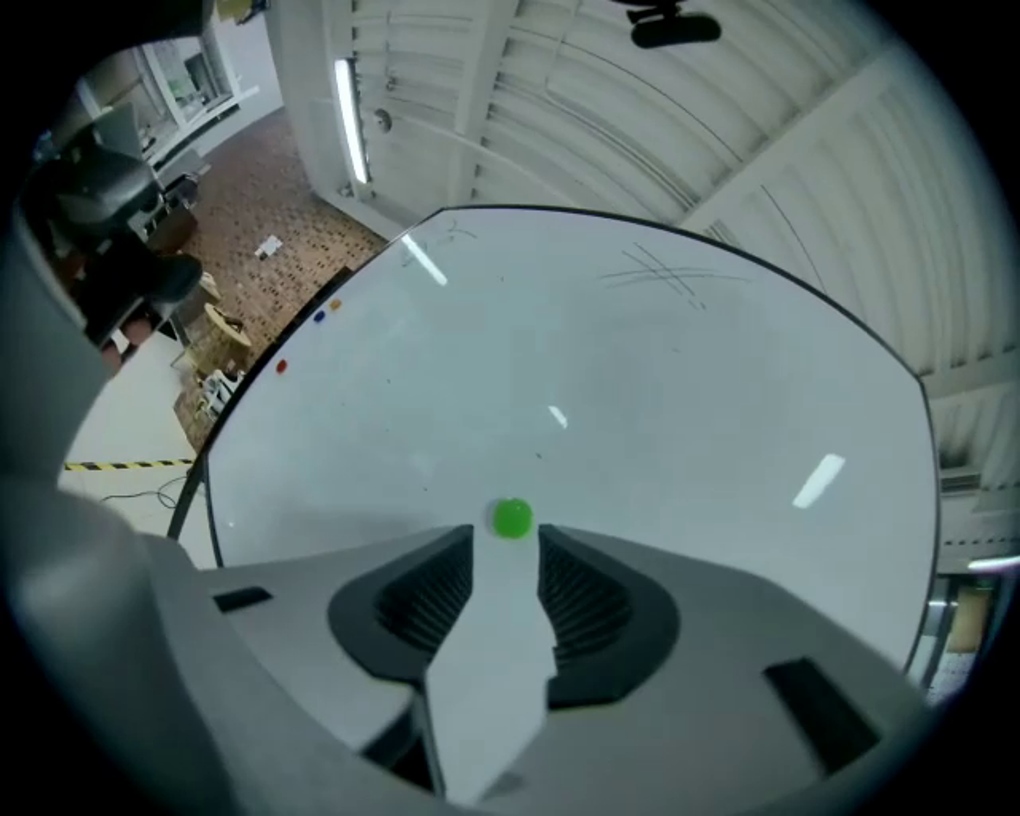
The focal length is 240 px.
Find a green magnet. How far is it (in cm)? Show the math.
Location: (513, 517)
Edge pixels: (491, 518), (533, 518)
Size in the image = 533 - 491 = 42 px
Physical size ~ 3.2 cm
Depth = focal length * physical size / size in the image = 240 * 3.2 / 42 = 18.3 cm
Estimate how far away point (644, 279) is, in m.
0.267
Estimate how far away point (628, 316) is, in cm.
24.3
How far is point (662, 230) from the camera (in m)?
0.320
